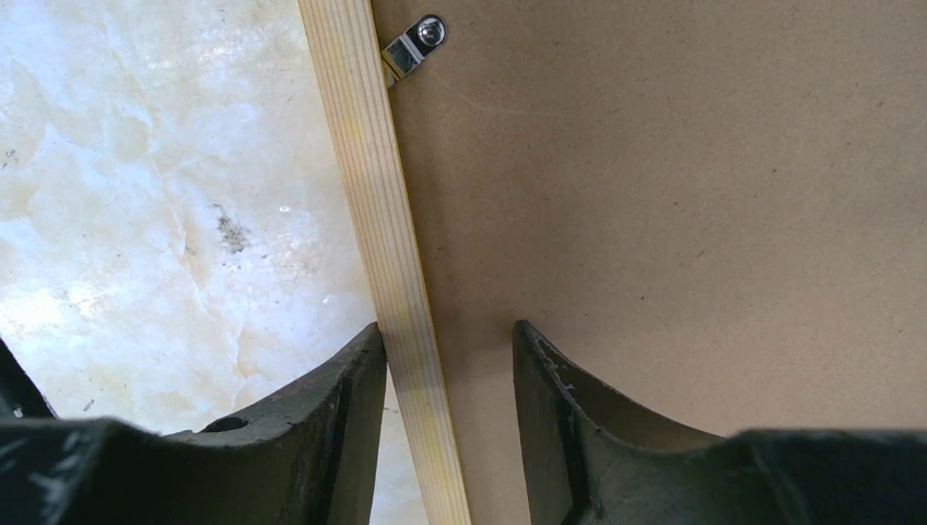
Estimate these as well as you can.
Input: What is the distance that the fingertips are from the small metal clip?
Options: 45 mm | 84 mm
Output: 84 mm
